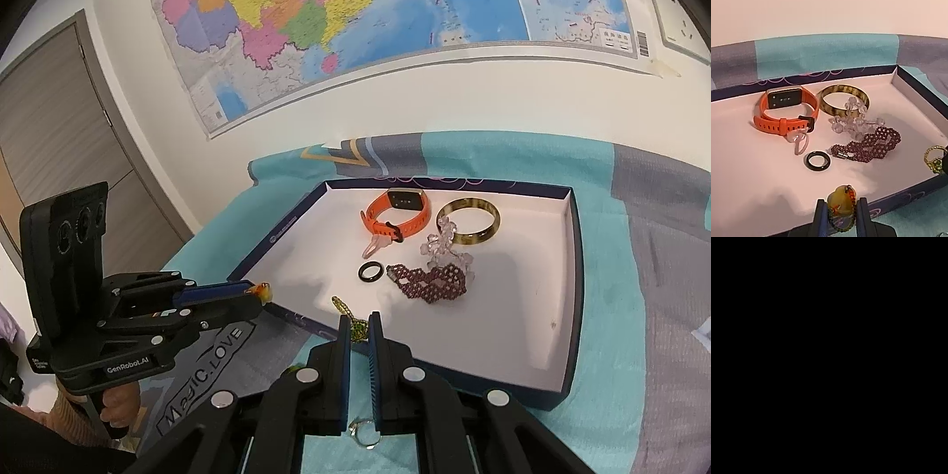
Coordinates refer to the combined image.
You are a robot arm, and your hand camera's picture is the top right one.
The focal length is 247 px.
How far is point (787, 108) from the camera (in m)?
0.282
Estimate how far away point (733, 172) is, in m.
0.207
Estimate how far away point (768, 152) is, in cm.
23.0
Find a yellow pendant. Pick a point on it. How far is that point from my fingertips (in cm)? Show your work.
Where the fingertips would meet: at (839, 208), depth ≈ 13.1 cm
Yellow pendant: at (841, 199), depth ≈ 12.5 cm
Forward = object depth - fingertip depth = 12.5 - 13.1 = -0.6 cm
Right of the fingertips ≈ 0.1 cm
Down from the fingertips ≈ -0.6 cm
Distance = √(forward² + right² + down²) = √((-0.6)² + 0.1² + (-0.6)²) = 0.9 cm
